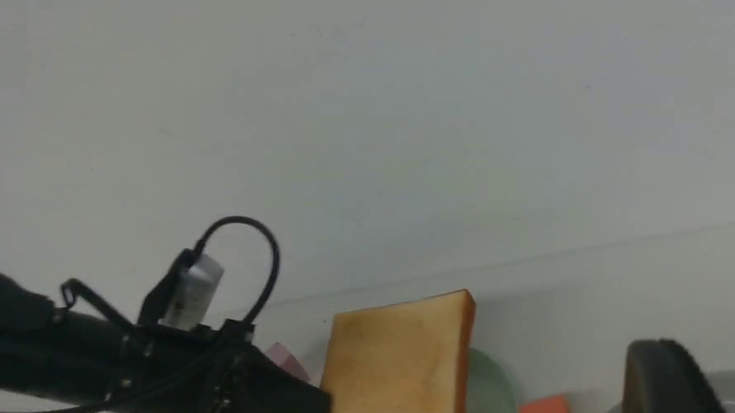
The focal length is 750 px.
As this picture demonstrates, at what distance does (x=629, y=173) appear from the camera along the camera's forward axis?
0.63 meters

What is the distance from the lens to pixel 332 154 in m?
0.70

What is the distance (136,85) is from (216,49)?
0.10 m

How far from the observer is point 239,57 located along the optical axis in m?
0.66

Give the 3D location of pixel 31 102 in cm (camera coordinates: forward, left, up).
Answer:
(75.1, 31.7, 9.8)

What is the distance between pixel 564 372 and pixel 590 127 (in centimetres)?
20.3

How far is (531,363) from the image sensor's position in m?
0.62

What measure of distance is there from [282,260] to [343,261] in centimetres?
6.9

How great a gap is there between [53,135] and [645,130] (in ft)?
1.84

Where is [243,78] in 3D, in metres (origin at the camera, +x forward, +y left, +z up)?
(0.669, 0.107, 0.111)

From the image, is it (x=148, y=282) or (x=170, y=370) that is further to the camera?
(x=148, y=282)

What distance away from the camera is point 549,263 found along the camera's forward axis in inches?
27.77

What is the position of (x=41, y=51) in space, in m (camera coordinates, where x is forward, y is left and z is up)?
(0.707, 0.290, 0.139)

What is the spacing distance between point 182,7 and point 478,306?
14.57 inches

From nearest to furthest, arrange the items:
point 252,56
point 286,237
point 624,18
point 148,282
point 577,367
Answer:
1. point 624,18
2. point 577,367
3. point 252,56
4. point 286,237
5. point 148,282

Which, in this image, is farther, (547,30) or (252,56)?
(252,56)

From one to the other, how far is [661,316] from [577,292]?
84mm

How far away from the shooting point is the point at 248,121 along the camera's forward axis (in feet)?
2.29

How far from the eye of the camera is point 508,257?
0.73 m

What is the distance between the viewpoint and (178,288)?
528 mm

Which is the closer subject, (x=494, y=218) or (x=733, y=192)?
(x=733, y=192)

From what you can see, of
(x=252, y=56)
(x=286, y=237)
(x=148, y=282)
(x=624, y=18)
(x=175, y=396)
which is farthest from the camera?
(x=148, y=282)

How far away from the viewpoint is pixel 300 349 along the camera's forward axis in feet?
2.55
